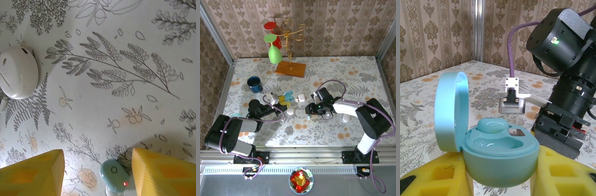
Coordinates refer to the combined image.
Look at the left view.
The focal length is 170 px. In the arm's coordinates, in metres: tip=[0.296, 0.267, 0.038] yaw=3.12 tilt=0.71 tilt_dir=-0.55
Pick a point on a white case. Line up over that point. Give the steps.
White case: at (17, 71)
Where the gripper would land: (120, 141)
Error right in the picture ≈ -0.085 m
Error up in the picture ≈ 0.049 m
Picture right, in the arm's axes = (cos(yaw), sin(yaw)) = (cos(3.12), sin(3.12)) = (-1.000, 0.022)
Picture up, in the arm's axes = (-sin(yaw), cos(yaw)) = (-0.022, -1.000)
Move = error right · picture right + error up · picture up = -0.085 · (-1.000, 0.022) + 0.049 · (-0.022, -1.000) = (0.084, -0.051) m
Target = tip + move = (0.296, 0.267) + (0.084, -0.051) = (0.380, 0.216) m
Distance to move = √(0.084² + (-0.051)²) = 0.098 m
Lined up before moving (within 0.02 m)? 0.098 ≥ 0.02, so no
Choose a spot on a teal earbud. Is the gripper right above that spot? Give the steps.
Teal earbud: at (114, 176)
Where the gripper would land: (120, 141)
Error right in the picture ≈ 0.000 m
Error up in the picture ≈ -0.021 m
Picture right, in the arm's axes = (cos(yaw), sin(yaw)) = (cos(3.12), sin(3.12)) = (-1.000, 0.022)
Picture up, in the arm's axes = (-sin(yaw), cos(yaw)) = (-0.022, -1.000)
Move = error right · picture right + error up · picture up = 0.000 · (-1.000, 0.022) + (-0.021) · (-0.022, -1.000) = (0.000, 0.021) m
Target = tip + move = (0.296, 0.267) + (0.000, 0.021) = (0.296, 0.288) m
Distance to move = √(0.000² + 0.021²) = 0.021 m
Lined up (within 0.02 m)? 0.021 ≥ 0.02, so no
